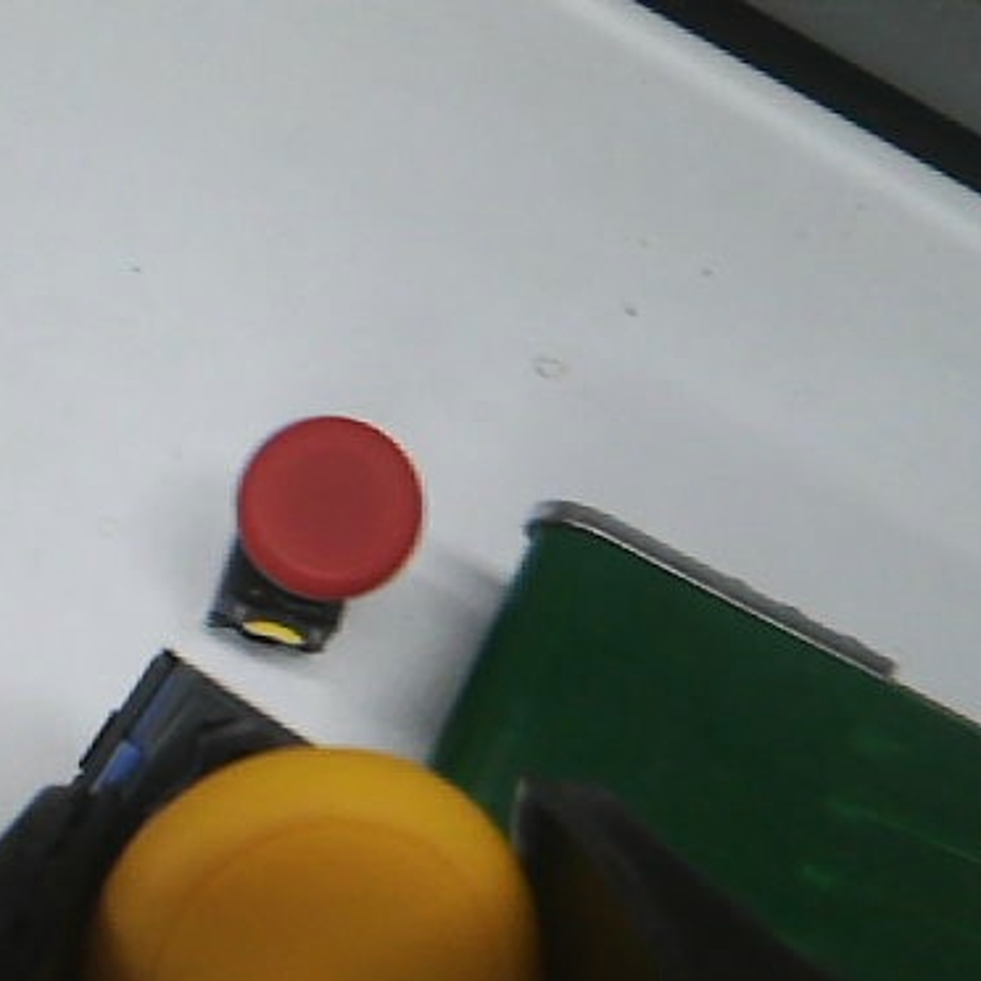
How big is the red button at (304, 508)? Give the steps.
True size ≈ 3.7 cm
Opposite edges: (238, 508), (423, 508)
Apparent size = 423 − 238 = 185 px
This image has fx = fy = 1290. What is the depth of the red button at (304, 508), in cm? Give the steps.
Distance from the camera = focal length × true size / apparent size = 1290 × 3.7 / 185 = 25.8 cm
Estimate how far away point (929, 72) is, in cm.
37.1
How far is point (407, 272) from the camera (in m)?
0.36
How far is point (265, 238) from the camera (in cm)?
35.1
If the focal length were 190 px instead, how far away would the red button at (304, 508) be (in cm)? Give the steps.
Distance from the camera = focal length × true size / apparent size = 190 × 3.7 / 185 = 3.8 cm
